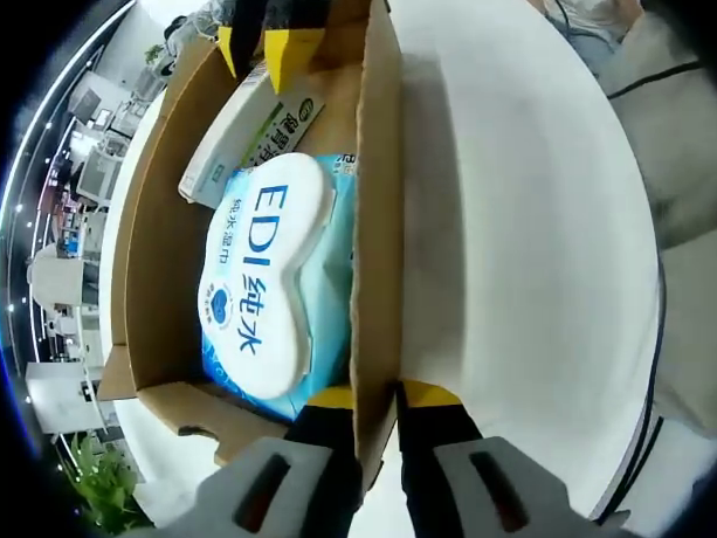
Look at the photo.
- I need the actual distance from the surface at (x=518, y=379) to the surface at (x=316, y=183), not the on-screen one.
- 5.7 in
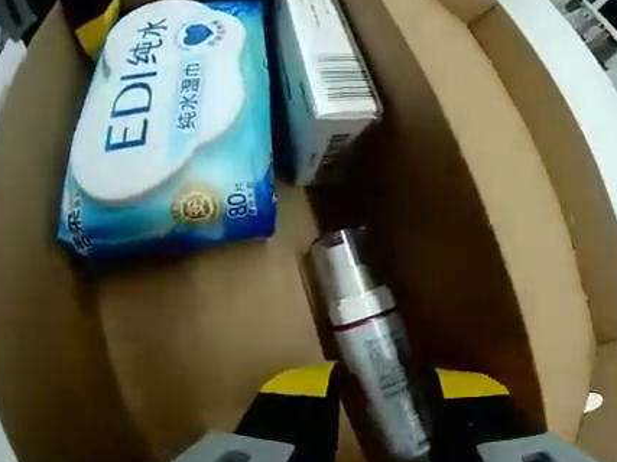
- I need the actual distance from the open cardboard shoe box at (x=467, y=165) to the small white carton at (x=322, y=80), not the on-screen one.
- 2.5 in
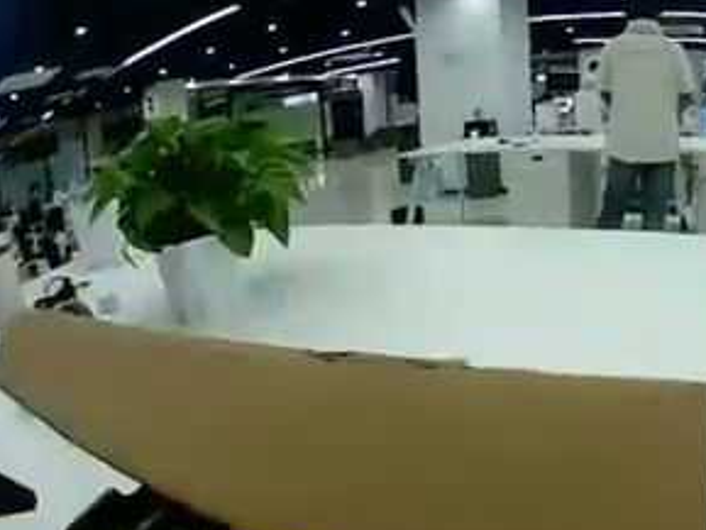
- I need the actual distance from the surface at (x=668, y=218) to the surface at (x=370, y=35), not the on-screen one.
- 176.1 in
